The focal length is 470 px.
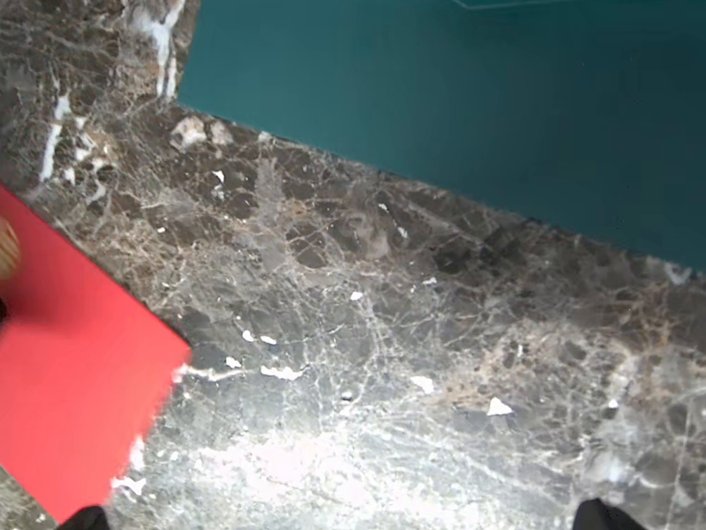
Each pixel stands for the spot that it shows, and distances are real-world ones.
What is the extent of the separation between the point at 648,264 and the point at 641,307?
1.4cm

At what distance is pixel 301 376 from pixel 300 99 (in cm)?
10.5

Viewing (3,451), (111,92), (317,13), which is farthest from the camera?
(3,451)

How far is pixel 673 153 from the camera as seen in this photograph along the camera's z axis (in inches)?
6.34

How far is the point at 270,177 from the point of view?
7.62 inches

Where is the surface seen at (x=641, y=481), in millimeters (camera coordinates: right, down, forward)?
(101, 71, 169)

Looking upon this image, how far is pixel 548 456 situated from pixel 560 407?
0.68 inches

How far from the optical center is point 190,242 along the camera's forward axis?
20.3 cm

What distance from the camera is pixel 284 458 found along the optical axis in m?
0.198

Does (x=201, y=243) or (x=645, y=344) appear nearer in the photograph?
(x=645, y=344)

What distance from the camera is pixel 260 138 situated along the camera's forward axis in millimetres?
194

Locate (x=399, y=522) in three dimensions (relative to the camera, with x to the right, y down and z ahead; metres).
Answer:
(0.018, 0.095, 0.189)

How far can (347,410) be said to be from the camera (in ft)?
0.628

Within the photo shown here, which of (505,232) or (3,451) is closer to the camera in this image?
(505,232)

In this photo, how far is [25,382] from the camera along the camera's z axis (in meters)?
0.226

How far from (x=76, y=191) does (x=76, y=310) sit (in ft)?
0.169

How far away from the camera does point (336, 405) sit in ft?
0.631

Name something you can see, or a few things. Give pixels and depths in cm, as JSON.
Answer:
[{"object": "green envelope", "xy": [550, 78], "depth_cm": 16.8}]
